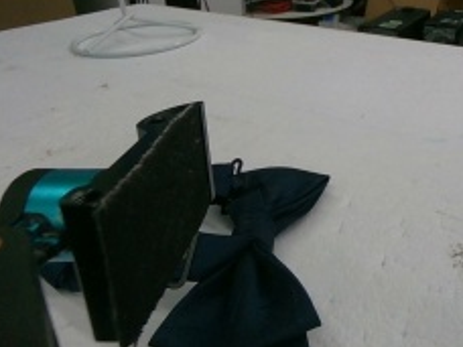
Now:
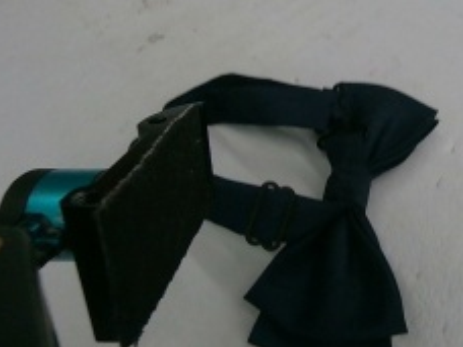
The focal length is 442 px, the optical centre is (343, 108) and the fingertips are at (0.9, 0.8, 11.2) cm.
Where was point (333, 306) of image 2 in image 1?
[244, 323]
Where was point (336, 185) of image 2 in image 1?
[240, 230]
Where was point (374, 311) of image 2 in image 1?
[284, 318]
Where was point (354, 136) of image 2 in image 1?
[253, 194]
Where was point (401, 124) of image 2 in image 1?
[297, 187]
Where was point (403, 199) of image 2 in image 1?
[309, 246]
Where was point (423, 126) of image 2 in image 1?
[318, 188]
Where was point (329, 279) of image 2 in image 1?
[239, 301]
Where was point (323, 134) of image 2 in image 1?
[226, 202]
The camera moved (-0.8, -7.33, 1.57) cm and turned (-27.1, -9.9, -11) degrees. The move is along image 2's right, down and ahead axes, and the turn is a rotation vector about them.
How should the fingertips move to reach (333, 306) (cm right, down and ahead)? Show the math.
In image 1: (244, 323)
Lens distortion: small
Corrected for the turn = (244, 323) rotated by (27.1, 9.9, 11) degrees = (313, 85)
Parallax in y = 85 - 306 = -221 px
Pixels from centre = 85 - 108 = -23 px
Depth = (focal length * move down - pixels from centre * move ahead) / parallax = (442 * (-7.33) - (-23) * 1.57) / (-221) = (-3239.86 - (-36.11)) / (-221) = -3203.75 / (-221) = 14.5 cm
Right of the camera = (x - centre x) * depth / focal length = (333 - 343) * 14.5 / 442 = -0.3 cm
Down from the camera = (y - centre y) * depth / focal length = (306 - 108) * 14.5 / 442 = 6.5 cm
Offset = (right, down, depth) - fingertips = (-0.3, 6.5, 14.5) - (0.9, 0.8, 11.2) = (-1.2, 5.7, 3.3) cm
If I closed now, would that point be between the fingertips? no
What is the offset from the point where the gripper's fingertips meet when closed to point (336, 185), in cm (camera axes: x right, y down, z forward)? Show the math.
In image 1: (240, 230)
Lens distortion: small
Corrected for the turn = (240, 230) rotated by (27.1, 9.9, 11) degrees = (319, 3)
Parallax in y = 3 - 185 = -182 px
Pixels from centre = 3 - 108 = -105 px
Depth = (focal length * move down - pixels from centre * move ahead) / parallax = (442 * (-7.33) - (-105) * 1.57) / (-182) = (-3239.86 - (-164.85)) / (-182) = -3075.01 / (-182) = 16.9 cm
Right of the camera = (x - centre x) * depth / focal length = (336 - 343) * 16.9 / 442 = -0.3 cm
Down from the camera = (y - centre y) * depth / focal length = (185 - 108) * 16.9 / 442 = 2.9 cm
Offset = (right, down, depth) - fingertips = (-0.3, 2.9, 16.9) - (0.9, 0.8, 11.2) = (-1.2, 2.1, 5.7) cm
If I closed now, would that point be between the fingertips? no
